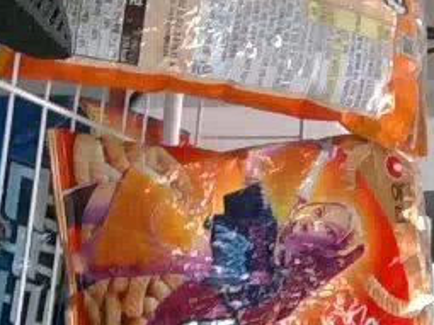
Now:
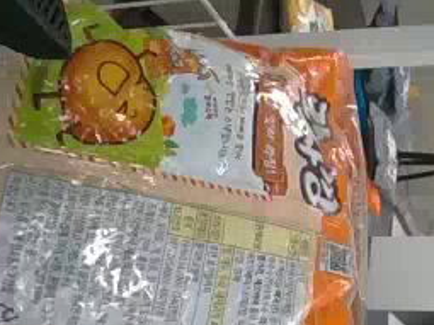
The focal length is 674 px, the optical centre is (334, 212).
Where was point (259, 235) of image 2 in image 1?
[358, 23]
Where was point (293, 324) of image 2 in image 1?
[380, 86]
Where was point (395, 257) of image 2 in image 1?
hidden
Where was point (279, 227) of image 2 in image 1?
[370, 19]
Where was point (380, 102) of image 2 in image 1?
out of view
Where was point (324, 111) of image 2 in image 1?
out of view
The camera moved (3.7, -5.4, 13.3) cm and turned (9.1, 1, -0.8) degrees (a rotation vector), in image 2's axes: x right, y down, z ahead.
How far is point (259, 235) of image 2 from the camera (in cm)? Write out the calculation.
In image 1: (358, 23)
Lens distortion: small
With the camera's turn undone = (358, 23) rotated by (-9.1, -1, 0.8) degrees = (347, 135)
Parallax in y = 135 - 235 = -100 px
Pixels from centre = 135 - 212 = -77 px
Depth = (focal length · move down - pixels from centre · move ahead) / parallax = (674 · (-5.4) - (-77) · 13.3) / (-100) = (-3639.6 - (-1024.1)) / (-100) = -2615.5 / (-100) = 26.2 cm
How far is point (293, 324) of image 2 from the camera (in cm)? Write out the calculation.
In image 1: (380, 86)
Lens distortion: small
With the camera's turn undone = (380, 86) rotated by (-9.1, -1, 0.8) degrees = (368, 195)
Parallax in y = 195 - 324 = -129 px
Pixels from centre = 195 - 212 = -17 px
Depth = (focal length · move down - pixels from centre · move ahead) / parallax = (674 · (-5.4) - (-17) · 13.3) / (-129) = (-3639.6 - (-226.1)) / (-129) = -3413.5 / (-129) = 26.5 cm
